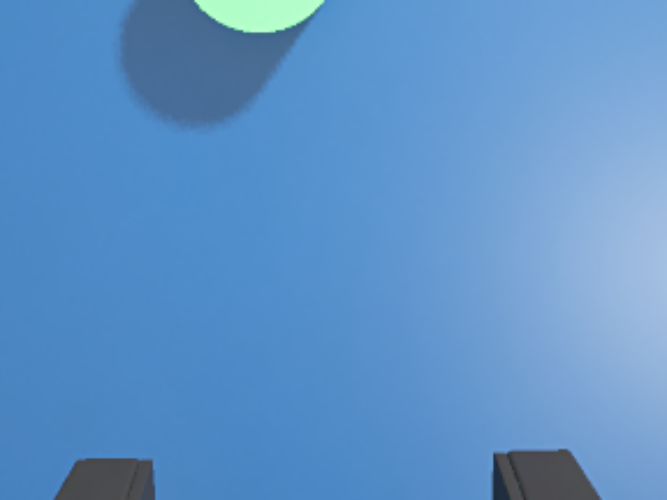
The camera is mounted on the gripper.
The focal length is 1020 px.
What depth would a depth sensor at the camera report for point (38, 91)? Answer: roughly 14.8 in
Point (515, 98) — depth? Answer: roughly 14.9 in
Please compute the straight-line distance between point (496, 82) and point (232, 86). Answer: roughly 3.8 in
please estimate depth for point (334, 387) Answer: roughly 15.9 in
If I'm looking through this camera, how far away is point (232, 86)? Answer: roughly 14.8 in
